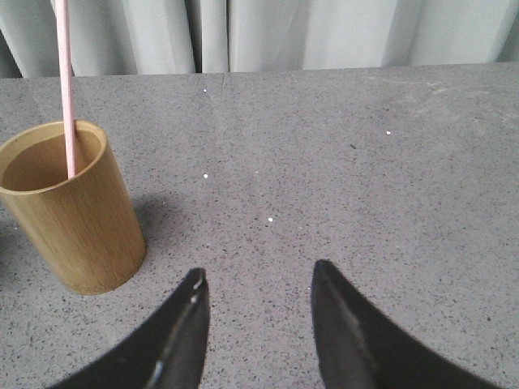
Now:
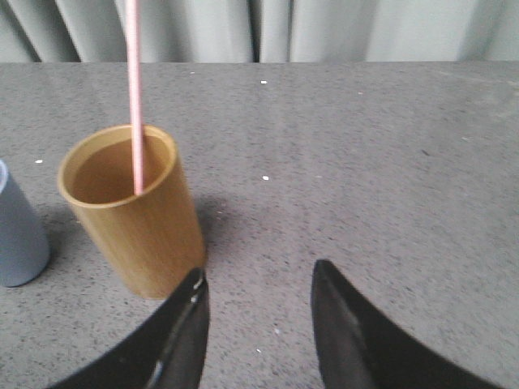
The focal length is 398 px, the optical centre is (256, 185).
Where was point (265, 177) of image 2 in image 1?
[205, 175]
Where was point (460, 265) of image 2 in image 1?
[383, 241]
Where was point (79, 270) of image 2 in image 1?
[16, 273]
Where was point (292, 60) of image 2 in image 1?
[232, 70]
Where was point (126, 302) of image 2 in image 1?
[64, 299]
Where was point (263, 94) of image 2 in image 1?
[205, 101]
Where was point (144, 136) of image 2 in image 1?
[76, 131]
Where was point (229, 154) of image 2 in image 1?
[170, 156]
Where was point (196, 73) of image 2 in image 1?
[139, 84]
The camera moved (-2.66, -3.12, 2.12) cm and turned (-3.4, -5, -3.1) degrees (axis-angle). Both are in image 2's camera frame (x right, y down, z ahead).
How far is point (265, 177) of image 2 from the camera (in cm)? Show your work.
In image 1: (205, 175)
Lens distortion: small
Corrected for the turn = (205, 175) rotated by (3.4, 5, 3.1) degrees = (241, 150)
Shift in y = 150 − 177 = -27 px
Pixels from centre = 150 − 185 = -35 px
Depth = (focal length × move down − pixels from centre × move ahead) ÷ shift = (398 × (-3.12) − (-35) × 2.12) ÷ (-27) = (-1241.76 − (-74.2)) ÷ (-27) = -1167.56 ÷ (-27) = 43.2 cm
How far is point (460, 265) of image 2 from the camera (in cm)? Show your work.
In image 1: (383, 241)
Lens distortion: small
Corrected for the turn = (383, 241) rotated by (3.4, 5, 3.1) degrees = (419, 226)
Shift in x = 419 − 460 = -41 px
Pixels from centre = 419 − 256 = 163 px
Depth = (focal length × move right − pixels from centre × move ahead) ÷ shift = (398 × (-2.66) − 163 × 2.12) ÷ (-41) = (-1058.68 − 345.56) ÷ (-41) = -1404.24 ÷ (-41) = 34.2 cm
